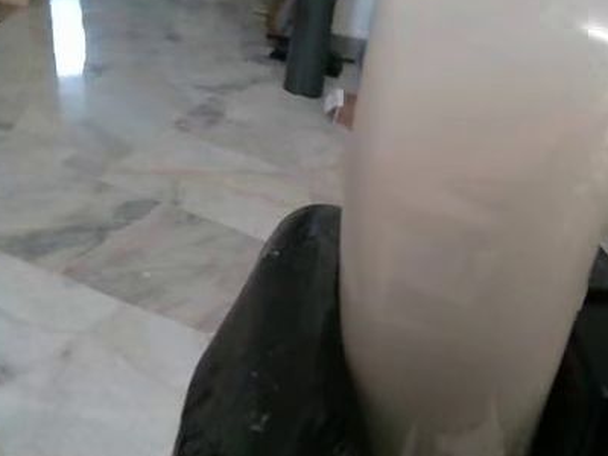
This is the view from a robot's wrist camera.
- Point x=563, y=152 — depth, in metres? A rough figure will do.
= 0.09
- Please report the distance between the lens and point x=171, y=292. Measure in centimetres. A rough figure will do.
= 119
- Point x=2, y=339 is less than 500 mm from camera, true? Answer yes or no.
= No
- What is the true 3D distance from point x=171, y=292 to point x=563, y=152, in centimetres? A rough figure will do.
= 115
